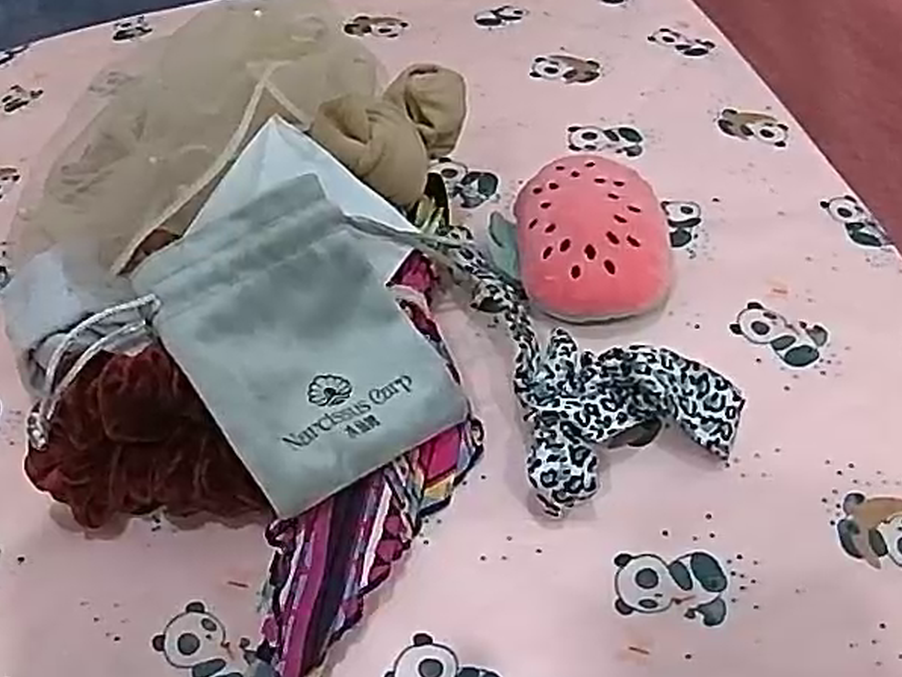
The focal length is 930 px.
Of the two ends of the x-interval covering the grey drawstring pouch and the pink watermelon-slice plush, which, right or left, is set by the grey drawstring pouch?
left
Between the claim that the grey drawstring pouch is further left than the pink watermelon-slice plush and the claim that the pink watermelon-slice plush is further left than the grey drawstring pouch, which is mistaken, the first claim or the second claim?
the second claim
